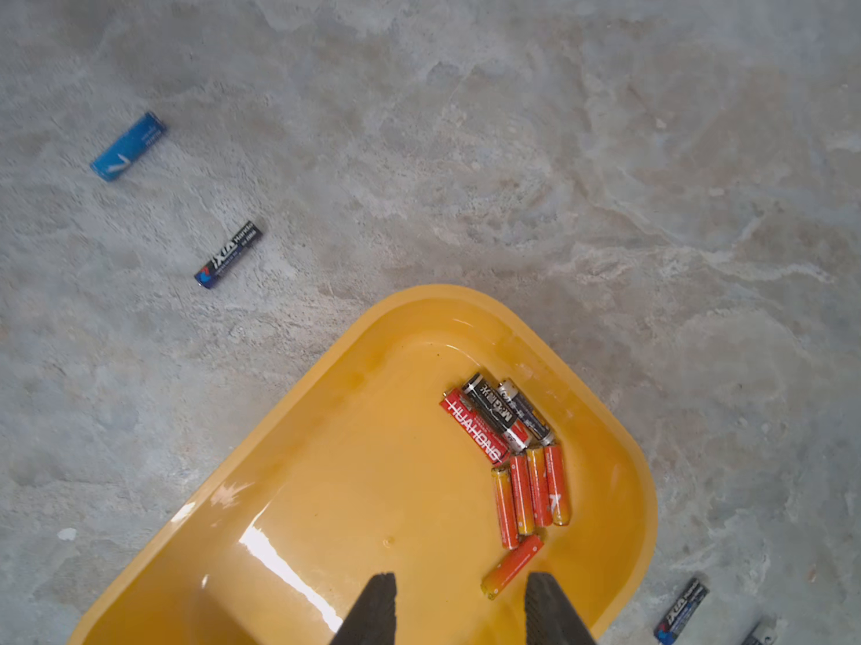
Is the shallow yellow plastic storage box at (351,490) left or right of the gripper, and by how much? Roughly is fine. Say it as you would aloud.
sixty-five millimetres to the left
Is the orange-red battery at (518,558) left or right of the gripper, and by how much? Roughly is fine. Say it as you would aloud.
thirty-two millimetres to the right
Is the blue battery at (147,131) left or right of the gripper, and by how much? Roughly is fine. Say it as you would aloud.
one hundred eighty millimetres to the left
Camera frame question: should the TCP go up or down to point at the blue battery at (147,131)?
up
